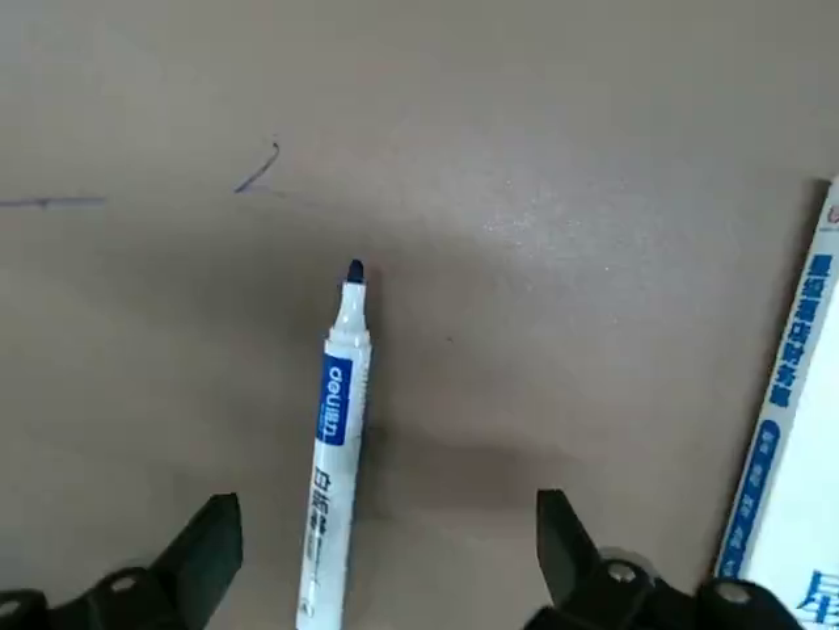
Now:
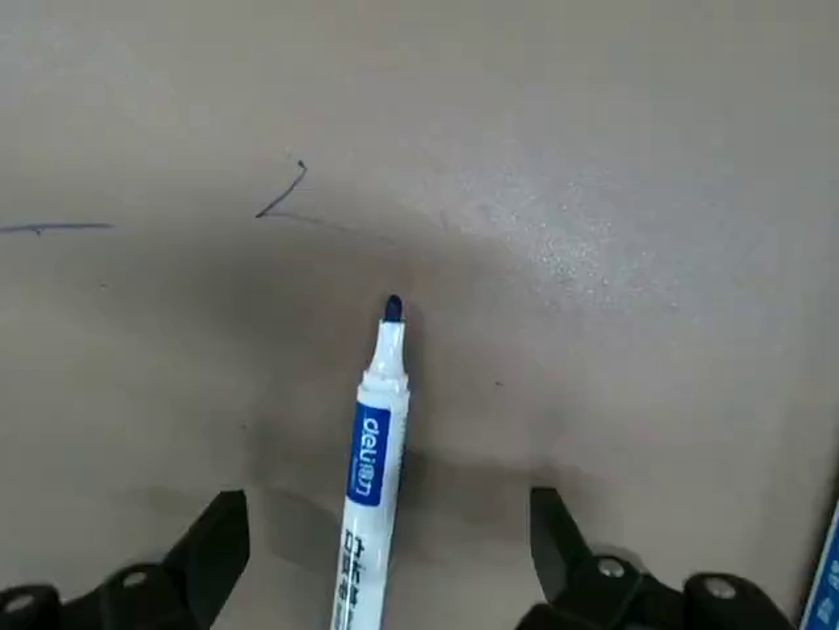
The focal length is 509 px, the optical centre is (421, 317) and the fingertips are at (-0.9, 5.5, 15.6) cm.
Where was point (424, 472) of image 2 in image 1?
[387, 437]
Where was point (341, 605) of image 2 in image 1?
[311, 535]
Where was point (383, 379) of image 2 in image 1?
[347, 333]
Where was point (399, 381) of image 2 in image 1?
[361, 334]
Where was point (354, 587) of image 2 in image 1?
[323, 517]
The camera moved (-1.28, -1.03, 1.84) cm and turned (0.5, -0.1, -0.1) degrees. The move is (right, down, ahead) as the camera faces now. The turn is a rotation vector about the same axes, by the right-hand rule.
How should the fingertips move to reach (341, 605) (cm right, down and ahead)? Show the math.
Same point in image 1: (311, 535)
Lens distortion: small
With the camera's turn undone = (311, 535) rotated by (-0.5, 0.1, 0.1) degrees = (311, 540)
Parallax in y = 540 - 605 = -65 px
Pixels from centre = 540 - 317 = 223 px
Depth = (focal length * move down - pixels from centre * move ahead) / parallax = (509 * (-1.03) - 223 * 1.84) / (-65) = (-524.27 - 410.32) / (-65) = -934.59 / (-65) = 14.4 cm
Right of the camera = (x - centre x) * depth / focal length = (341 - 421) * 14.4 / 509 = -2.3 cm
Down from the camera = (y - centre y) * depth / focal length = (605 - 317) * 14.4 / 509 = 8.1 cm
Offset = (right, down, depth) - fingertips = (-2.3, 8.1, 14.4) - (-0.9, 5.5, 15.6) = (-1.4, 2.6, -1.2) cm
Between the fingers? no
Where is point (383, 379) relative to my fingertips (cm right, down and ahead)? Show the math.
Same point in image 1: (347, 333)
Lens distortion: small
With the camera's turn undone = (347, 333) rotated by (-0.5, 0.1, 0.1) degrees = (348, 337)
Parallax in y = 337 - 379 = -42 px
Pixels from centre = 337 - 317 = 20 px
Depth = (focal length * move down - pixels from centre * move ahead) / parallax = (509 * (-1.03) - 20 * 1.84) / (-42) = (-524.27 - 36.8) / (-42) = -561.07 / (-42) = 13.4 cm
Right of the camera = (x - centre x) * depth / focal length = (383 - 421) * 13.4 / 509 = -1.0 cm
Down from the camera = (y - centre y) * depth / focal length = (379 - 317) * 13.4 / 509 = 1.6 cm
Offset = (right, down, depth) - fingertips = (-1.0, 1.6, 13.4) - (-0.9, 5.5, 15.6) = (-0.1, -3.9, -2.2) cm
Between the fingers? no
